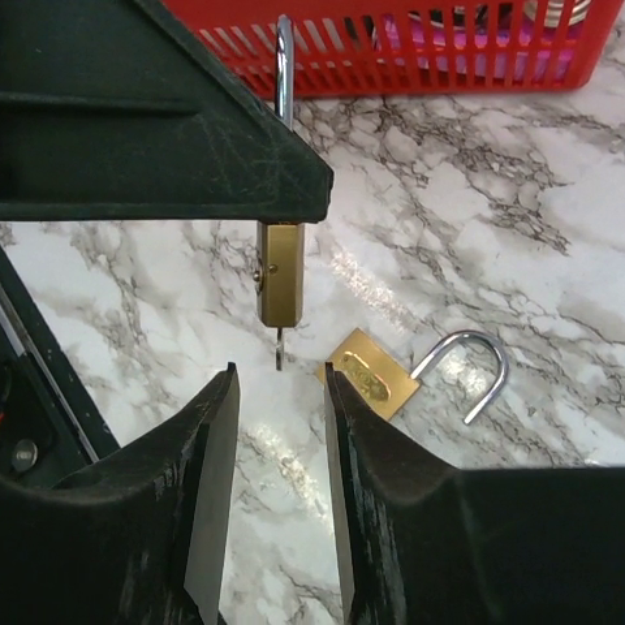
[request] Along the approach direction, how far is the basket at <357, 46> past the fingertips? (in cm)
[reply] Approx. 33.3 cm.
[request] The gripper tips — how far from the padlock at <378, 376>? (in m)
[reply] It's 0.242 m.
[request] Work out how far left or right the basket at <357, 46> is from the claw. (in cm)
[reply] Roughly 5.2 cm right for the basket at <357, 46>.
